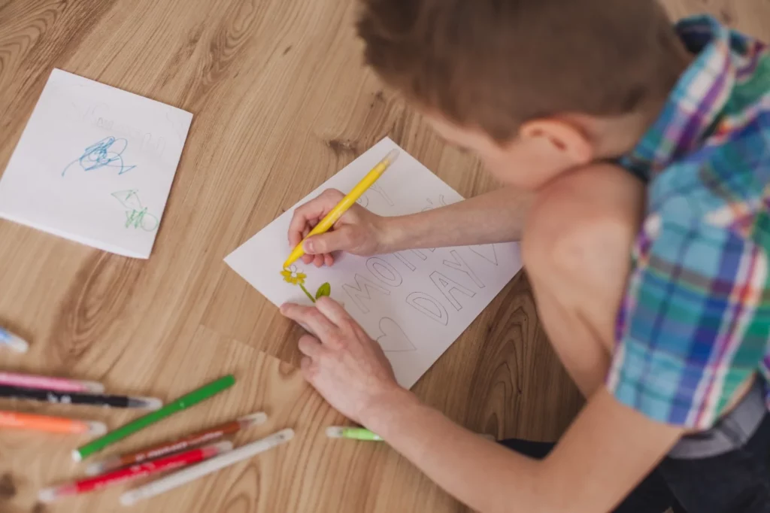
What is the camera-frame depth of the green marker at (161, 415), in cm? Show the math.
Edge pixels: (73, 457), (235, 377)
Real size across the view ≈ 15.7 cm
Size in the image = √((235 − 73)² + (457 − 377)²) = 181 px
Focal length ≈ 640 px
Distance from the camera = focal length × real size ÷ size in the image = 640 × 15.7 ÷ 181 = 55.5 cm
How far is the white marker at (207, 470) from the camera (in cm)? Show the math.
Edge pixels: (120, 503), (293, 432)
Real size across the view ≈ 15.9 cm
Size in the image = √((293 − 120)² + (503 − 432)²) = 187 px
Distance from the camera = focal length × real size ÷ size in the image = 640 × 15.9 ÷ 187 = 54.4 cm
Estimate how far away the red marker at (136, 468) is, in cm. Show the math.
Edge pixels: (39, 496), (230, 446)
Real size across the view ≈ 16.1 cm
Size in the image = √((230 − 39)² + (496 − 446)²) = 197 px
Distance from the camera = focal length × real size ÷ size in the image = 640 × 16.1 ÷ 197 = 52.3 cm
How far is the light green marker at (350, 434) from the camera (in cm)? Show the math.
Edge pixels: (325, 432), (380, 437)
Real size across the view ≈ 5.1 cm
Size in the image = √((380 − 325)² + (437 − 432)²) = 55 px
Distance from the camera = focal length × real size ÷ size in the image = 640 × 5.1 ÷ 55 = 59.3 cm
